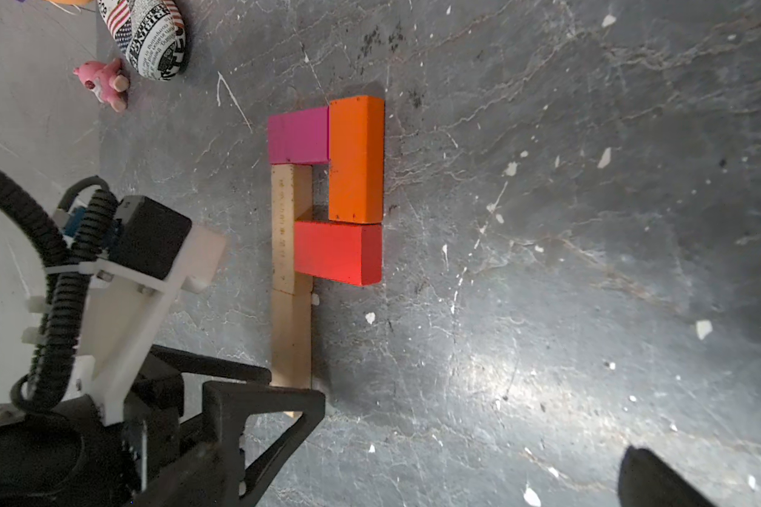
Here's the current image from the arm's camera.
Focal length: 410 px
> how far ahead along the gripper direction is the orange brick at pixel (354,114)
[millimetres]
It's 148mm.
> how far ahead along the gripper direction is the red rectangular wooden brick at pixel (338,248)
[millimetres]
It's 131mm.
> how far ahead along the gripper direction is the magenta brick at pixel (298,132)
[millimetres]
It's 174mm.
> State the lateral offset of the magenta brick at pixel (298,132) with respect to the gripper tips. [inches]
For the magenta brick at pixel (298,132): 3.1in to the left.
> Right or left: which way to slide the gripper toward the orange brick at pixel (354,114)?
Pretty sure it's left.
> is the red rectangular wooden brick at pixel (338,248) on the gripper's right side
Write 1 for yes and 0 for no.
0
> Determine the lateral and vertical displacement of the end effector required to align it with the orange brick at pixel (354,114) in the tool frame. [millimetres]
The alignment correction needed for the orange brick at pixel (354,114) in the gripper frame is 39mm to the left and 45mm up.
